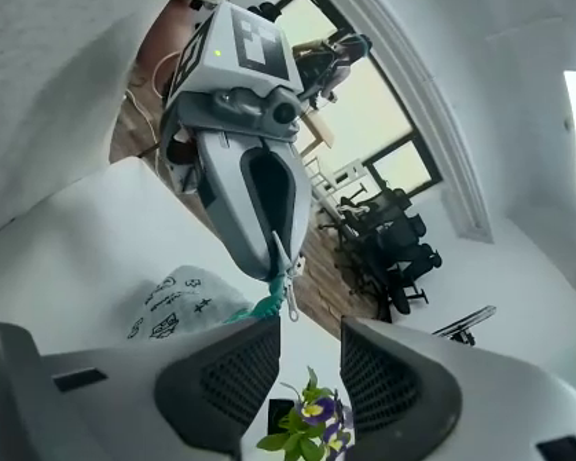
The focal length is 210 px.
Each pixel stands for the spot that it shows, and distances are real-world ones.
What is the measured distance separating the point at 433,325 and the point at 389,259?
1.091 meters

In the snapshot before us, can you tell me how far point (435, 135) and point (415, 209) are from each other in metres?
1.198

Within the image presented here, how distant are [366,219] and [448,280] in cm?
159.0

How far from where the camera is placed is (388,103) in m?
2.350

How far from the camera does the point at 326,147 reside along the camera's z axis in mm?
2952

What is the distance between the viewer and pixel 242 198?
0.130 metres

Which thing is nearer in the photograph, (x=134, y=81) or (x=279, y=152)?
(x=279, y=152)

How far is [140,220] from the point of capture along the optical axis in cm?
27.8

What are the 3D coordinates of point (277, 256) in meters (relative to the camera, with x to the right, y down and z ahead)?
(-0.007, 0.017, 0.133)

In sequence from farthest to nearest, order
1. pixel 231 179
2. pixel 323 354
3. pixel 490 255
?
pixel 490 255
pixel 323 354
pixel 231 179

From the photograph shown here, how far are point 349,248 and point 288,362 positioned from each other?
284.6 cm

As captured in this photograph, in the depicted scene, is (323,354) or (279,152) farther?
(323,354)

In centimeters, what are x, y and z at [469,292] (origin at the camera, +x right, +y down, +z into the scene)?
(238.8, 88.4, 214.4)

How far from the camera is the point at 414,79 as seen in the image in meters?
1.864

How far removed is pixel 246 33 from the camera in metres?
0.117

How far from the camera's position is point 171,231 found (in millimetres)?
311

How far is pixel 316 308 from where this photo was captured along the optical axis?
6.103 ft
